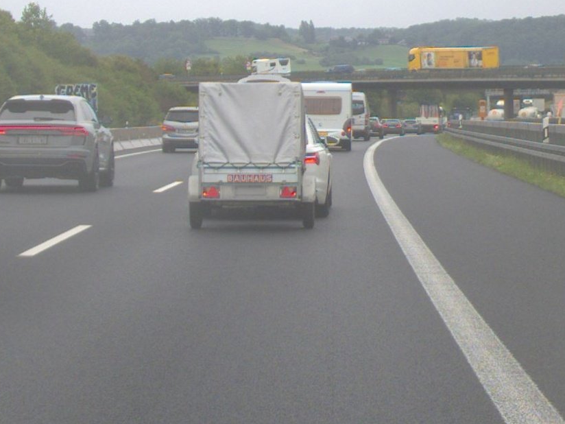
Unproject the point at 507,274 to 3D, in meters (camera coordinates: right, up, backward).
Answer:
(2.01, -0.55, -21.06)

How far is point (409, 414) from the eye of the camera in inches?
459

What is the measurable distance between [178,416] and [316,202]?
53.8 feet

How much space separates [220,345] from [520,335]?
2.11m

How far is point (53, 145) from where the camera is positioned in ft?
131

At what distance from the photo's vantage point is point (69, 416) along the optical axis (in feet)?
37.8

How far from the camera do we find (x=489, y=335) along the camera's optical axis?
51.0ft

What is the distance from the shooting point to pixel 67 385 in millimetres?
12731

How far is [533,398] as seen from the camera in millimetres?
12252

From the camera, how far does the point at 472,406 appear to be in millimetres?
11846

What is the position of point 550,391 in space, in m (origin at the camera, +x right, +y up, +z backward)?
(1.43, -0.95, -12.56)

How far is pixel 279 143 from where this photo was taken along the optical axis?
27790 mm

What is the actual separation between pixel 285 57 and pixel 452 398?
15.7 m

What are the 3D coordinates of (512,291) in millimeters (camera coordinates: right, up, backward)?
(1886, -645, -19305)

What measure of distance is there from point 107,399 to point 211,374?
1.20 meters

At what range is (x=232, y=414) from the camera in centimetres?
1146
